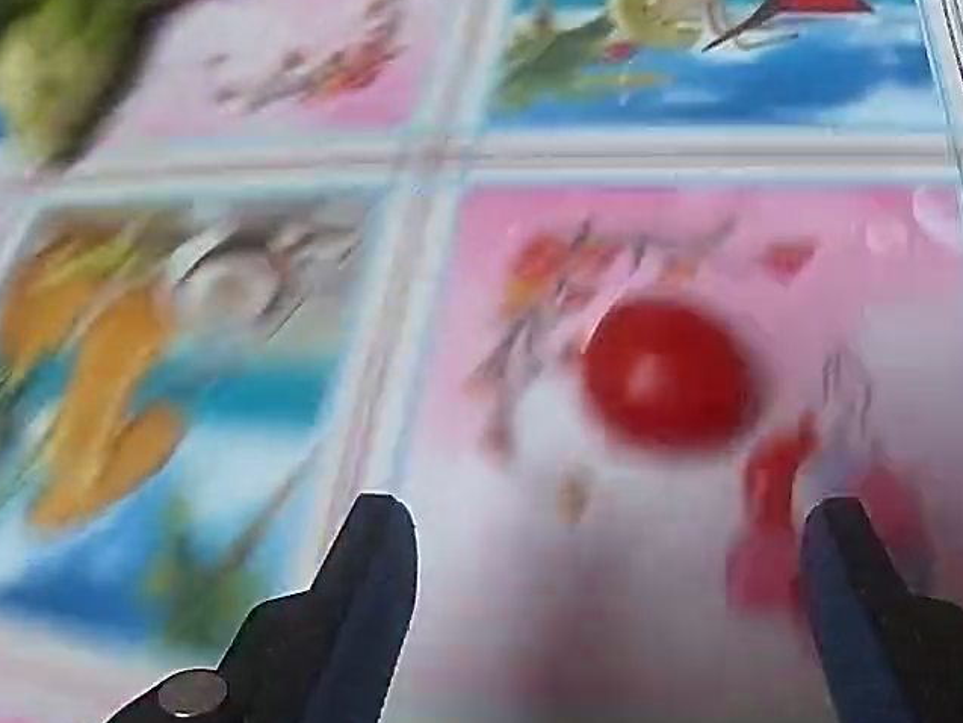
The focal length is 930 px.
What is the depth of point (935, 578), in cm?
15.7
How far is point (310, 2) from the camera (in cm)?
29.0
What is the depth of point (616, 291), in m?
0.20
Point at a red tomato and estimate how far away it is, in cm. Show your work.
Pixel: (667, 381)
Endpoints: (581, 373), (752, 373)
Apparent size = 752 − 581 = 171 px
Real size ≈ 3.2 cm
Distance = focal length × real size ÷ apparent size = 930 × 3.2 ÷ 171 = 17.4 cm
